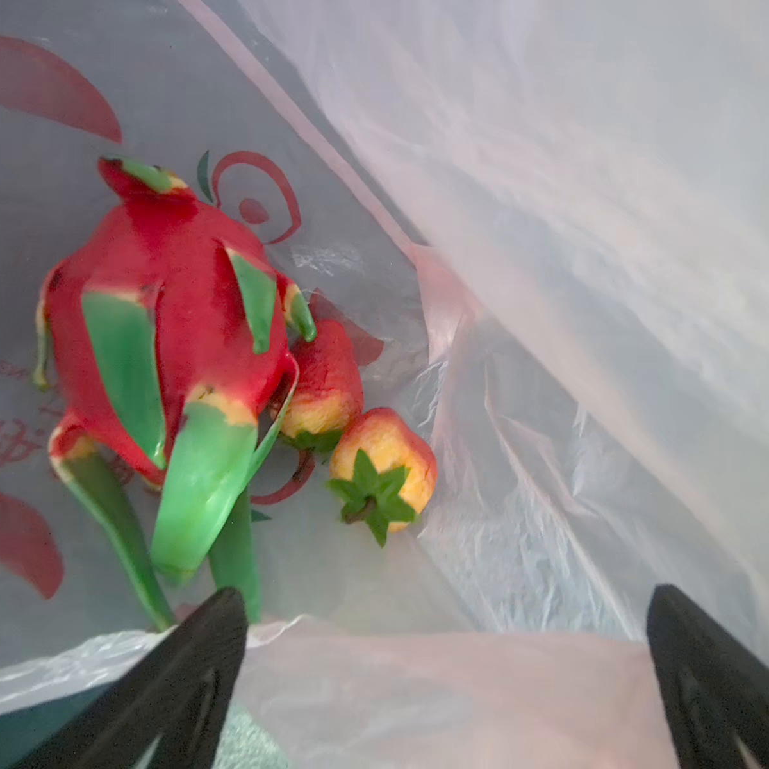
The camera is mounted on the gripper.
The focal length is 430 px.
Prompt: what's the in-plane offset to the red-green dragon fruit @ (171,347) from the tool tip's line
In millimetres, please.
Response: left: 101, up: 25

Prompt: Along the gripper's axis, how far is the red-green dragon fruit @ (171,347) ahead of the jaws in millimetres? Digits only.
Response: 87

